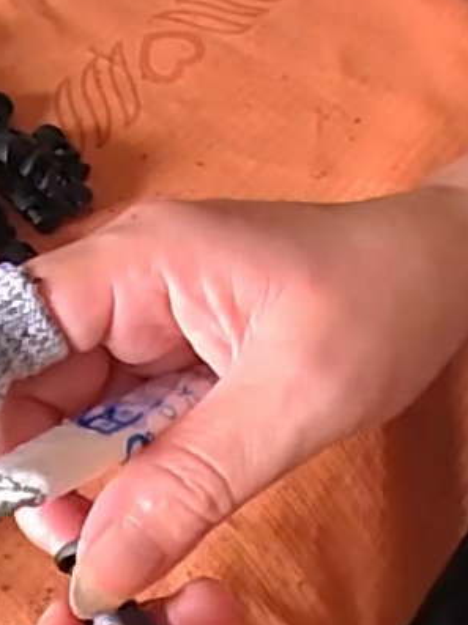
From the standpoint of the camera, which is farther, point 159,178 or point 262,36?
point 262,36

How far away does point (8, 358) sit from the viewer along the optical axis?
0.173 meters

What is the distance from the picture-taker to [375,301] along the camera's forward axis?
0.182 m

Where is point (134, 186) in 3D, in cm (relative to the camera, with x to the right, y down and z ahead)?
(-3.9, -4.9, 33.6)

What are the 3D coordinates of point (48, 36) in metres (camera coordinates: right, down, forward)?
(-0.083, -0.123, 0.376)

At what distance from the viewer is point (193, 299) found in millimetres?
181

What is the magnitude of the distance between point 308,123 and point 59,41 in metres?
0.117

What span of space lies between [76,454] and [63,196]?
0.165 m

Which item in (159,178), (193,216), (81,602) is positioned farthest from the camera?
(159,178)

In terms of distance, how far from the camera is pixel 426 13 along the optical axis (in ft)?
1.374

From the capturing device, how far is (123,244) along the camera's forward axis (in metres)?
0.179

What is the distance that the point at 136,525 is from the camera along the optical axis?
169 mm

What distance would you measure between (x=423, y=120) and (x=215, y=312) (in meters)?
0.229

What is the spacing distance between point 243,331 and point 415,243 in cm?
4.4

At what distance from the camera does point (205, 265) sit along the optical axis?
181 millimetres

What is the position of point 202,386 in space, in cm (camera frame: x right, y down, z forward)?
(-0.7, 1.6, 19.7)

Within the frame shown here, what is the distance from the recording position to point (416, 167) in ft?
1.165

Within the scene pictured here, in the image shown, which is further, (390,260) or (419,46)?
(419,46)

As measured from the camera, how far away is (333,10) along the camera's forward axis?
0.416 m

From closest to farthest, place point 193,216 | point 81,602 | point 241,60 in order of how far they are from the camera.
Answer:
point 81,602 → point 193,216 → point 241,60

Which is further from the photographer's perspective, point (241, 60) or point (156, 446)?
point (241, 60)

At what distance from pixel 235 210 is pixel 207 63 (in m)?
0.211

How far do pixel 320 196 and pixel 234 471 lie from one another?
7.87 inches
